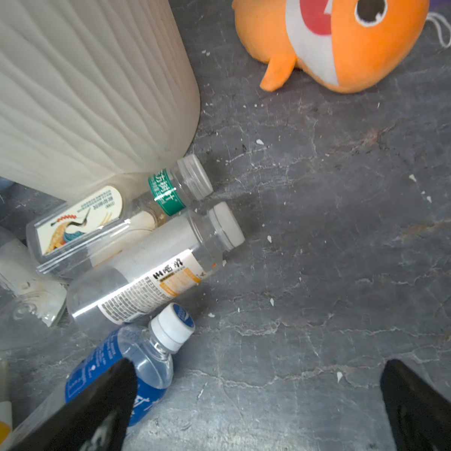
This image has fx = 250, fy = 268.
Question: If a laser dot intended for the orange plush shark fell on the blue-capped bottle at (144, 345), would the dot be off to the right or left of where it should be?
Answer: left

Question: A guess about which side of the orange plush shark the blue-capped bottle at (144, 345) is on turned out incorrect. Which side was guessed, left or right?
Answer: right

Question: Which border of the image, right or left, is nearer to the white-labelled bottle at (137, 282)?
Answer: left

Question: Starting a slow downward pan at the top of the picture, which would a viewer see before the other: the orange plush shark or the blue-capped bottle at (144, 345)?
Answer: the orange plush shark

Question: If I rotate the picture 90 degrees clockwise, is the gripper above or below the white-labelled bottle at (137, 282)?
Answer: below

